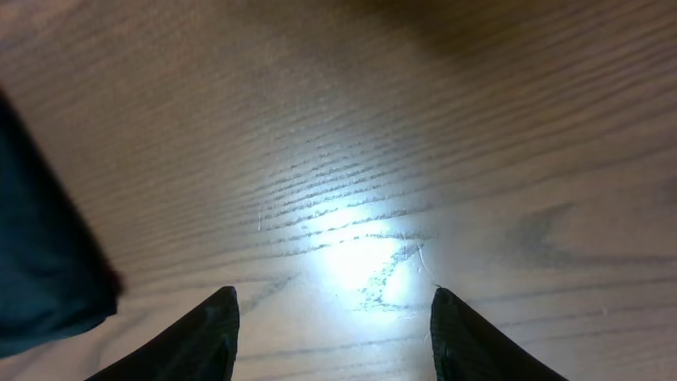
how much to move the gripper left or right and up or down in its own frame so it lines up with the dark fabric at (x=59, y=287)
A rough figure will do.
left 17 cm, then down 7 cm
